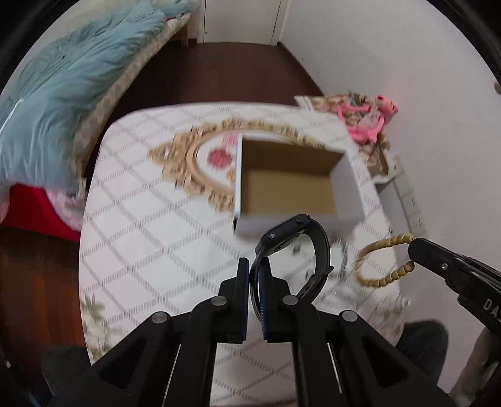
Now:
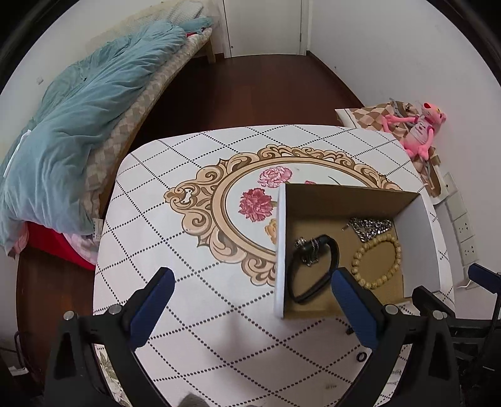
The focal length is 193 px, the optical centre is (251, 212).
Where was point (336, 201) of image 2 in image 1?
[278, 154]
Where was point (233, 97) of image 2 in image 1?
[201, 80]
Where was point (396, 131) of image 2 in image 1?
[350, 118]
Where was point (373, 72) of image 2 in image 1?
[338, 66]
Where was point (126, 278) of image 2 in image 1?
[112, 218]
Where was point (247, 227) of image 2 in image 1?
[212, 174]
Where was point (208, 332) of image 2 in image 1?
[182, 252]
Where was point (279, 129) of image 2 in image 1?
[240, 106]
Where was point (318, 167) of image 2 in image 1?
[268, 136]
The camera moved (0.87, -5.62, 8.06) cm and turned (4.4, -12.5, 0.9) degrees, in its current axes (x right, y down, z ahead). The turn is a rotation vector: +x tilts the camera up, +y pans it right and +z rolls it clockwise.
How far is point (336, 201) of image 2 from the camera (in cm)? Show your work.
In image 1: (278, 154)
Lens distortion: too large to triangulate
Depth ≈ 19.6 cm
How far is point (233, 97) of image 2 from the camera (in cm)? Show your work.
In image 1: (201, 80)
Lens distortion: too large to triangulate
Depth ≈ 115.3 cm
